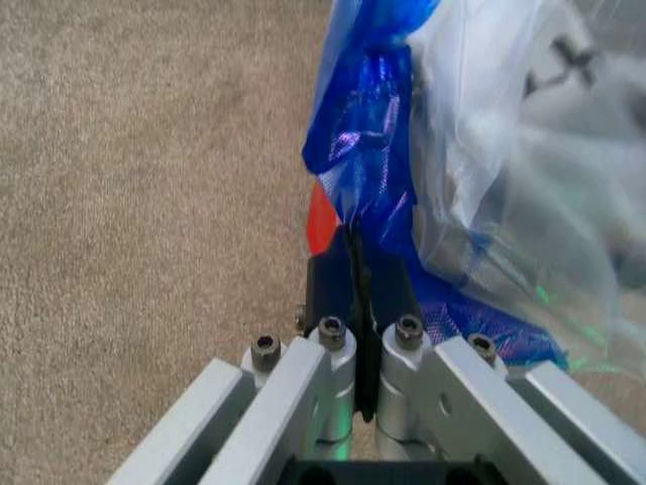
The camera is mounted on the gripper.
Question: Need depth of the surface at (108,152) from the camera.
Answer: Depth: 13.6 inches.

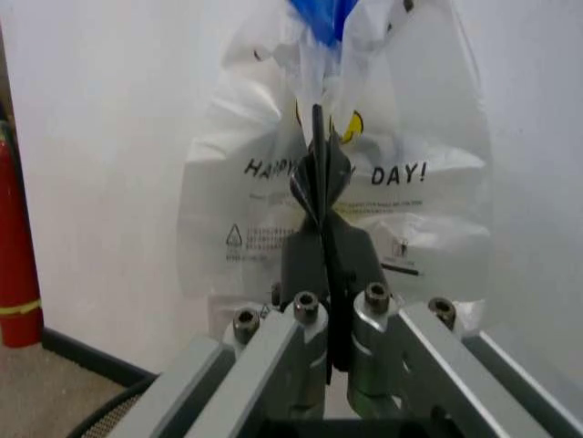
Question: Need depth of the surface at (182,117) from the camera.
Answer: Depth: 21.2 inches.

